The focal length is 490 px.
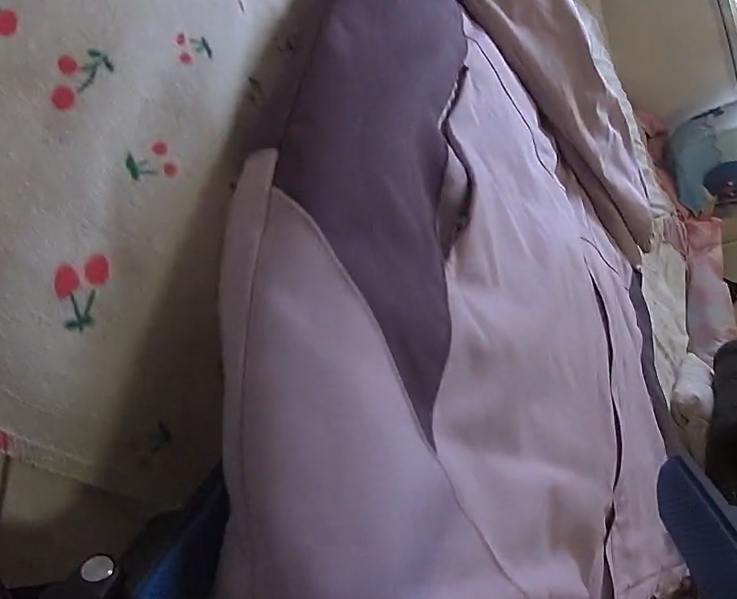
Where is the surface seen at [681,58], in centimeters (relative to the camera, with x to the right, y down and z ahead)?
(80.1, -67.1, 100.7)

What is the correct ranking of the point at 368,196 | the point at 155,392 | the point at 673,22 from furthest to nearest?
the point at 673,22 > the point at 368,196 > the point at 155,392

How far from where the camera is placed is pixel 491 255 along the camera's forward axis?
0.580 feet

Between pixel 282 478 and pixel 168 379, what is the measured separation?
3.5 centimetres

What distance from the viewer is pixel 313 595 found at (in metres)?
0.073

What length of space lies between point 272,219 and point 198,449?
0.052m

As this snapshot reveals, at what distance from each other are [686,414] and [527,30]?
70.3 centimetres

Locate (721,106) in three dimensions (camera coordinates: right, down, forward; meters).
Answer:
(0.967, -0.573, 1.052)

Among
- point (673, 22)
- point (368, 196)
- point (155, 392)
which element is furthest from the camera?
point (673, 22)

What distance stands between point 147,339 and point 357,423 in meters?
0.046

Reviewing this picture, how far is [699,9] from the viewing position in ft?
2.863

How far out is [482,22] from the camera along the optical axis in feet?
0.921

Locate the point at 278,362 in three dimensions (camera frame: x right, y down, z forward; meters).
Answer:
(-0.017, 0.011, 0.089)

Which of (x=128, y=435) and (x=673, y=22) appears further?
(x=673, y=22)

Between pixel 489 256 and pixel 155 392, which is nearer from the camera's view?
pixel 155 392

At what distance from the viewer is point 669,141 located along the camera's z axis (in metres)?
1.173

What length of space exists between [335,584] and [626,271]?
1.577ft

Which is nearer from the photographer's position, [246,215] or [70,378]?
[70,378]

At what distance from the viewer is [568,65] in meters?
0.326

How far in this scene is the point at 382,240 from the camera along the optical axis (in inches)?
4.77

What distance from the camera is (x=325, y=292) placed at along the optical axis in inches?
3.97

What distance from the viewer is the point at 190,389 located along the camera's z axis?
102 millimetres

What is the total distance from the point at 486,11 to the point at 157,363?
290 millimetres
